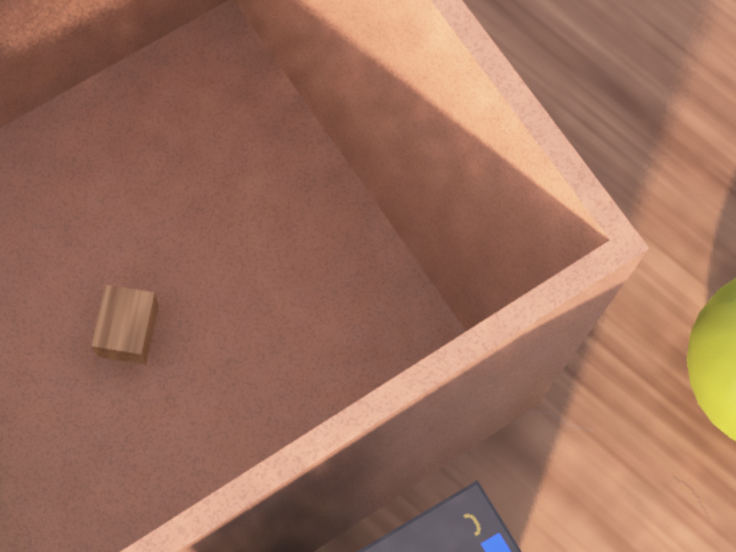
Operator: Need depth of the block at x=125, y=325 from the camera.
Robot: 0.483 m
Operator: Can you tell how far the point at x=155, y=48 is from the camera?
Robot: 0.532 m
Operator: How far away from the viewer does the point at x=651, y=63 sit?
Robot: 0.542 m
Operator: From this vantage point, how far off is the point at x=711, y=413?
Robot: 0.472 m
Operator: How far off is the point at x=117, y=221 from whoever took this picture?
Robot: 0.510 m
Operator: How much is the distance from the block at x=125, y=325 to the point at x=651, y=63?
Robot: 0.223 m
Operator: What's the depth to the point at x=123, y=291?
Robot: 0.487 m
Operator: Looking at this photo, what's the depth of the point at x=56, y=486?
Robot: 0.480 m
